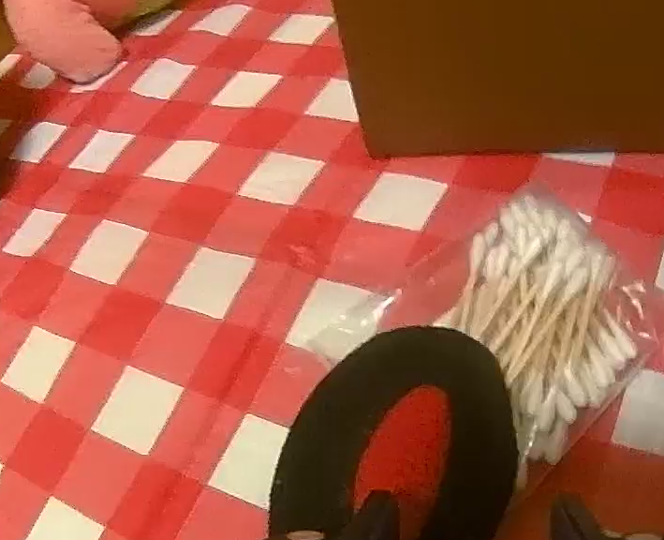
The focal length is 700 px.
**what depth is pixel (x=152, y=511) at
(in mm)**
206

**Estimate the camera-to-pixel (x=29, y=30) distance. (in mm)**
351

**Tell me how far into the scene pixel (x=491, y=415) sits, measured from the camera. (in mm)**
180

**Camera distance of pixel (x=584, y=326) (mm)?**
195

